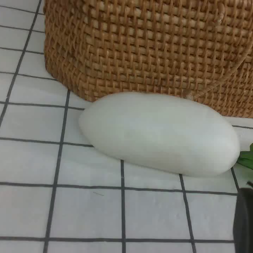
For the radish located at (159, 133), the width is 0.057 meters.
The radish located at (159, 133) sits 0.225 meters from the camera.
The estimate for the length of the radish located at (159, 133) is 0.126 meters.
